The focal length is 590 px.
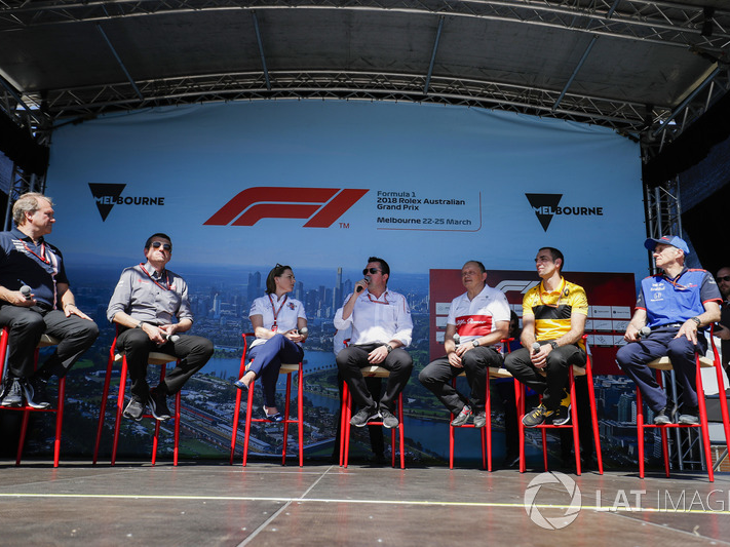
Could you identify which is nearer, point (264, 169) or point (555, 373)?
point (555, 373)

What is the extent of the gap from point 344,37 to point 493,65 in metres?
1.32

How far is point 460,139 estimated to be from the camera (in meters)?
5.54

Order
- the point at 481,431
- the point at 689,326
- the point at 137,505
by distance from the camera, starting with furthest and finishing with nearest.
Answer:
the point at 481,431
the point at 689,326
the point at 137,505

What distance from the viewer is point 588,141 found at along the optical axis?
18.1 feet

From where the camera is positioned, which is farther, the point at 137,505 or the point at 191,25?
the point at 191,25

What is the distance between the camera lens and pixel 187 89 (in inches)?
214

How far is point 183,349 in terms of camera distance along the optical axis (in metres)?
3.59

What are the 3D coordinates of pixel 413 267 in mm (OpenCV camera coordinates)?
(427, -55, 5232)

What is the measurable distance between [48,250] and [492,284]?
3.44m

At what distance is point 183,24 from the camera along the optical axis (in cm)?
458

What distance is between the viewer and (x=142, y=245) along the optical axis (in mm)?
5206

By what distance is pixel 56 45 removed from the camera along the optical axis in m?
4.57

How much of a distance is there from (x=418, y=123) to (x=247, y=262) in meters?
2.05

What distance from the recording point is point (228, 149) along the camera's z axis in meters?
5.45

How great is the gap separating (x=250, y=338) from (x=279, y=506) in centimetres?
346

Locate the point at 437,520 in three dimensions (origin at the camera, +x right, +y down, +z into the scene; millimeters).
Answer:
(174, 591, 1410)

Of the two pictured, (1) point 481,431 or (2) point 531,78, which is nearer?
(1) point 481,431

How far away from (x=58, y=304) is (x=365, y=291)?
201cm

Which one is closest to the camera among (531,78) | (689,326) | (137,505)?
(137,505)

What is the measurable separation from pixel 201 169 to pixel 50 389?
225cm

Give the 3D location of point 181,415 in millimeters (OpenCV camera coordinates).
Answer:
(-1522, 1173, 4880)

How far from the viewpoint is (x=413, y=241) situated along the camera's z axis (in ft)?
17.3
